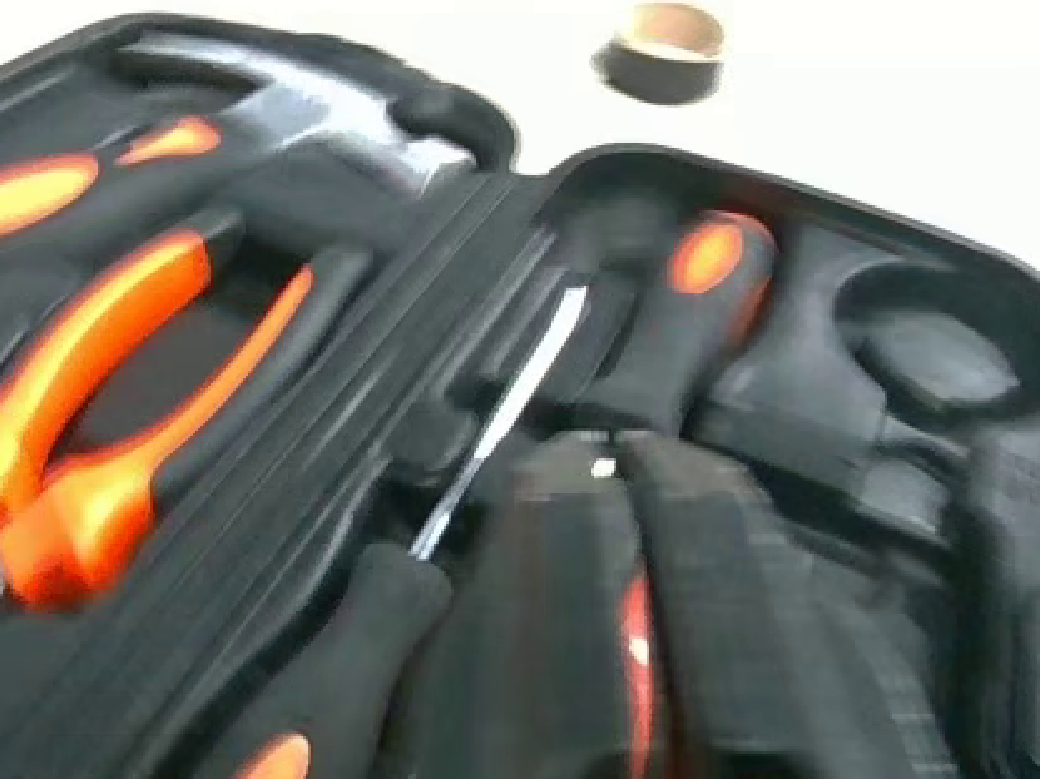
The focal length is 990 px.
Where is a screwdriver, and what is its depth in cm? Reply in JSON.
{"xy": [702, 299], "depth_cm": 22.5}
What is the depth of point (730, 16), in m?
0.395
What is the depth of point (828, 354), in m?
0.218
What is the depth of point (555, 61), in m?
0.349
